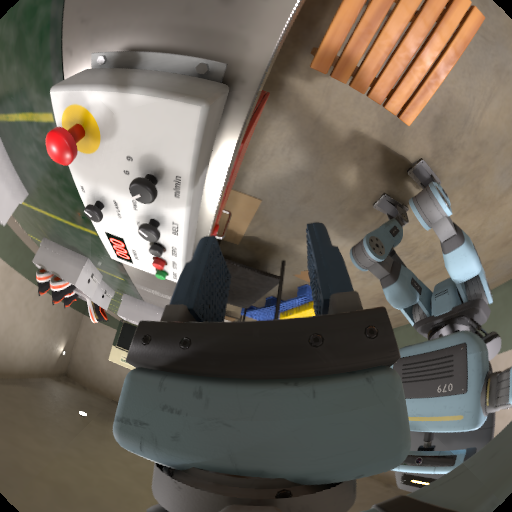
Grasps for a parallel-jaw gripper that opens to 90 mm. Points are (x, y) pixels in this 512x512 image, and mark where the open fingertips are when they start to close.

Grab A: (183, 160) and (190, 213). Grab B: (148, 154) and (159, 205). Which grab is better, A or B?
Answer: B

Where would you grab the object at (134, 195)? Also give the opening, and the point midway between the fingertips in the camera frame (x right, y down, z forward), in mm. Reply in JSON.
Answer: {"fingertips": [[129, 167], [169, 196]], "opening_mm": 51, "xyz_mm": [-103, -72, 177]}

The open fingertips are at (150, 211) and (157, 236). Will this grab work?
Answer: Yes

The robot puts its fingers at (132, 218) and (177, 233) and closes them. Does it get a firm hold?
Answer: Yes

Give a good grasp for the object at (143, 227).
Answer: [[136, 215], [170, 234]]

